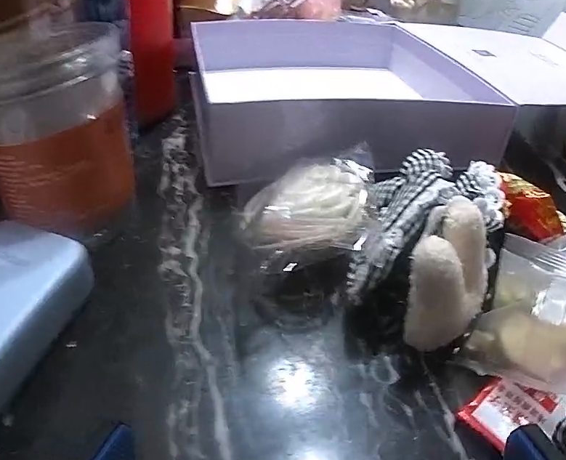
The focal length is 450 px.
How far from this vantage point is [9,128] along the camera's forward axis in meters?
0.18

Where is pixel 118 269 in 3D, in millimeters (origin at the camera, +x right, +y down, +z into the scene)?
(-87, 19, 223)

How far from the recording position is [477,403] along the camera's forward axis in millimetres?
165

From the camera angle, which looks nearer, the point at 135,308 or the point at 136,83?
the point at 135,308

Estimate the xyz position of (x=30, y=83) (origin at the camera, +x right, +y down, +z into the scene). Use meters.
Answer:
(-0.114, -0.070, 0.171)

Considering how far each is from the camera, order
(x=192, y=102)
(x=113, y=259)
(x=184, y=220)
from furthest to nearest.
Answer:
(x=192, y=102)
(x=184, y=220)
(x=113, y=259)

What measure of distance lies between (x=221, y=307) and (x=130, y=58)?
18.8 cm

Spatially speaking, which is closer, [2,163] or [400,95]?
[2,163]

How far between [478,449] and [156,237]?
0.20 meters

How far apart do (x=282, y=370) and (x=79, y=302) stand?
0.10m

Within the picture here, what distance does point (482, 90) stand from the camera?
12.98 inches

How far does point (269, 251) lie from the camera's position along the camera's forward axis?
198 millimetres

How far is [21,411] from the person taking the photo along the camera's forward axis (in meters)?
0.15

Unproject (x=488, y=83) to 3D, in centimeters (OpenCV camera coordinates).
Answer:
(16.3, -12.4, 32.3)

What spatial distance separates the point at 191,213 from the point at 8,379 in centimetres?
14.3

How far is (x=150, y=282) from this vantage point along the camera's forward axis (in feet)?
0.71

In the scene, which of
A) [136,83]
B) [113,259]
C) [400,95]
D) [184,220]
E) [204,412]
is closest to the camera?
[204,412]

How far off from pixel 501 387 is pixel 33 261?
22.0 cm

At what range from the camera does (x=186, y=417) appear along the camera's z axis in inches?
6.36

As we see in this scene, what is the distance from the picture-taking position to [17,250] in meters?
0.19

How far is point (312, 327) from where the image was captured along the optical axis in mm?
200

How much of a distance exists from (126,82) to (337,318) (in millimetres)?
210

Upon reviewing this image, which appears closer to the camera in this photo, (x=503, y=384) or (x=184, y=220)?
(x=503, y=384)
